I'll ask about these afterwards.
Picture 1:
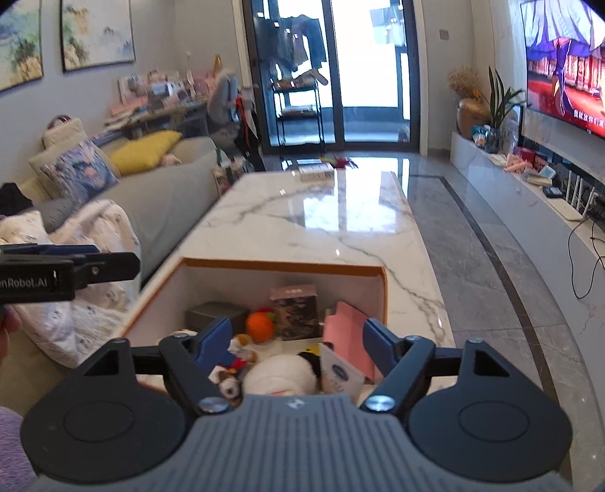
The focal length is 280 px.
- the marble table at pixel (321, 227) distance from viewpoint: 677 millimetres.
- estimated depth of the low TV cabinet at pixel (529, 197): 1028 millimetres.
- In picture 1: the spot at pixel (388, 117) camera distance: 2623 millimetres.
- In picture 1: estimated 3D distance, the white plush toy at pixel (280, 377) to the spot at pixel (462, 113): 2372 millimetres.
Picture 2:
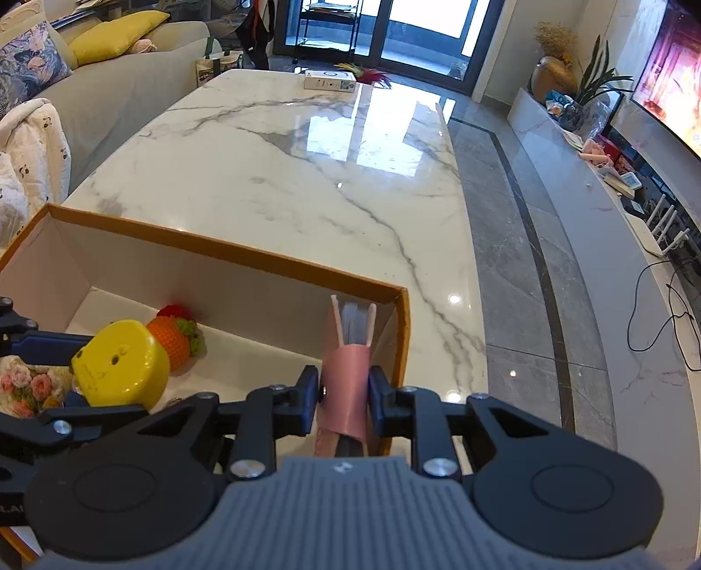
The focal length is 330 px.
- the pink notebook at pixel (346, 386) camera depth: 120 millimetres.
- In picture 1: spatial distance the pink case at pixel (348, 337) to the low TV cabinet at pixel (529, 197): 1334 millimetres.
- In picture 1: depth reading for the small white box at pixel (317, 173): 937 millimetres.
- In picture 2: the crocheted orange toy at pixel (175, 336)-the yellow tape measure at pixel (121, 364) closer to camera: The yellow tape measure.
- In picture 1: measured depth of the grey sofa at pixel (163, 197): 1177 millimetres.
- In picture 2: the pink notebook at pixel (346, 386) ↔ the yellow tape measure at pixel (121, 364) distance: 103 millimetres.
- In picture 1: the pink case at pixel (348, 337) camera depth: 343 millimetres.
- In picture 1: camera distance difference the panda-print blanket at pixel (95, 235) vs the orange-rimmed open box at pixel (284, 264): 427 millimetres.
